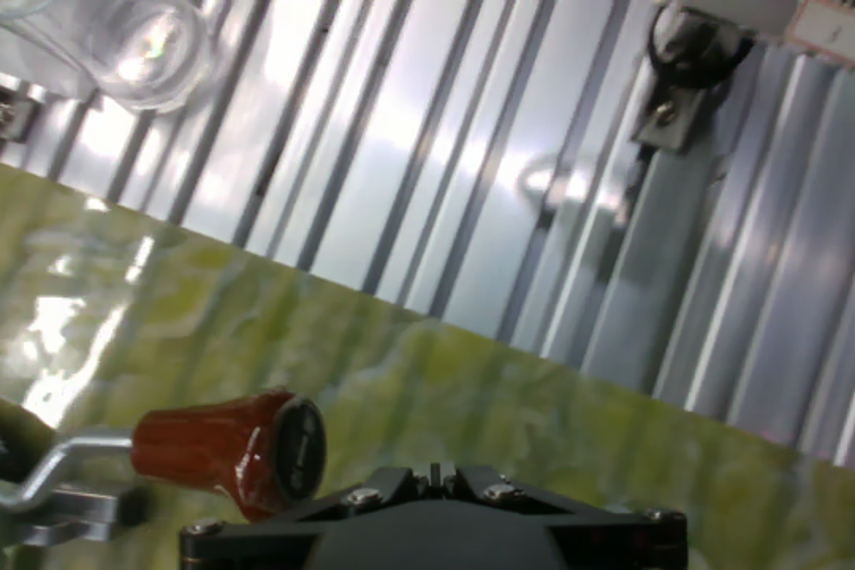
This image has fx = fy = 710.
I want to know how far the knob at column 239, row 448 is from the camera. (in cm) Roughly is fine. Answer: 25 cm
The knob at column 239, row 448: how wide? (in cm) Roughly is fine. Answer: 4 cm
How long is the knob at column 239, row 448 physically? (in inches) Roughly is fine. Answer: 3 in
